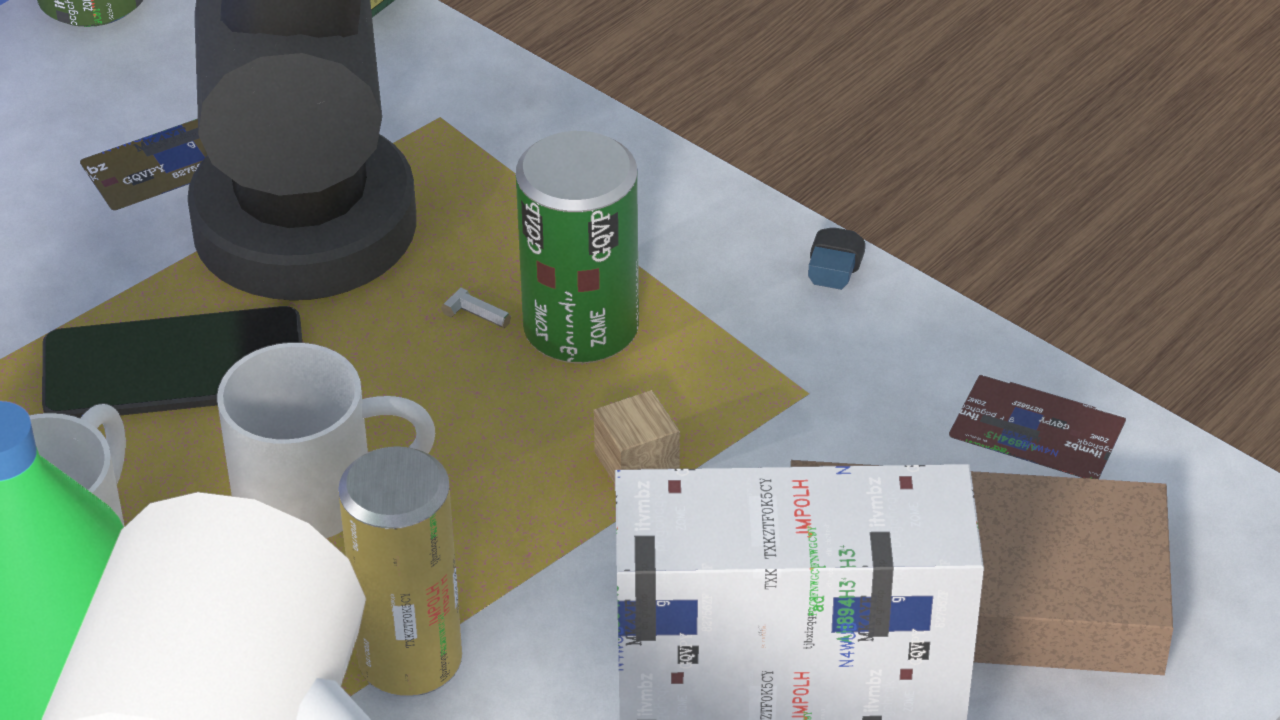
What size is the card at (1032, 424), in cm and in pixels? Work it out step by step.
True size ≈ 8.5 cm
Edge pixels: (964, 404), (1112, 449)
Size in the image = √((1112 - 964)² + (449 - 404)²) = 155 px
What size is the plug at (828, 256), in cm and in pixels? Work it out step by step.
True size ≈ 2.9 cm
Edge pixels: (810, 253), (860, 262)
Size in the image = √((860 - 810)² + (262 - 253)²) = 51 px
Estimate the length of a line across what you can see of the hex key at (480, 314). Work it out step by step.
True size ≈ 3.7 cm
Edge pixels: (448, 299), (505, 327)
Size in the image = √((505 - 448)² + (327 - 299)²) = 64 px
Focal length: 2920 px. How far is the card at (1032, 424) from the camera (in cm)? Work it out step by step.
Depth = focal length · true size / size in the image = 2920 · 8.5 / 155 = 160.1 cm
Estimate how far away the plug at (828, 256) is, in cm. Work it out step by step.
Depth = focal length · true size / size in the image = 2920 · 2.9 / 51 = 166.0 cm
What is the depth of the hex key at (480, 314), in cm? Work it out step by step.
Depth = focal length · true size / size in the image = 2920 · 3.7 / 64 = 168.8 cm
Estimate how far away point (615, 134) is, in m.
1.79
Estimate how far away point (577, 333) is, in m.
1.63
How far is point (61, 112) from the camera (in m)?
1.81
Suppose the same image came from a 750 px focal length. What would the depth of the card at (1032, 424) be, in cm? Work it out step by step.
Depth = focal length · true size / size in the image = 750 · 8.5 / 155 = 41.1 cm
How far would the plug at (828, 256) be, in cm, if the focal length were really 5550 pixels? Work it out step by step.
Depth = focal length · true size / size in the image = 5550 · 2.9 / 51 = 315.6 cm
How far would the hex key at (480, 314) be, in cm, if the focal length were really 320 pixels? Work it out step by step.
Depth = focal length · true size / size in the image = 320 · 3.7 / 64 = 18.5 cm
